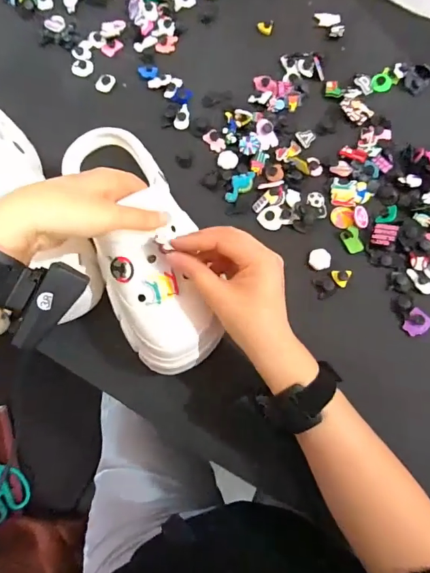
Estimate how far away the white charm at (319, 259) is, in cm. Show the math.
Endpoints: (308, 259), (331, 259)
True span ≈ 2.5 cm
Apparent span = 331 − 308 = 23 px
Focal length ≈ 410 px
Depth = focal length × true span ÷ apparent span = 410 × 2.5 ÷ 23 = 44.6 cm
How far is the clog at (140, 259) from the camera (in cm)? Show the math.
Endpoints: (100, 128), (191, 368)
True span ≈ 24.7 cm
Apparent span = √((191 − 100)² + (368 − 128)²) = 257 px
Depth = focal length × true span ÷ apparent span = 410 × 24.7 ÷ 257 = 39.4 cm
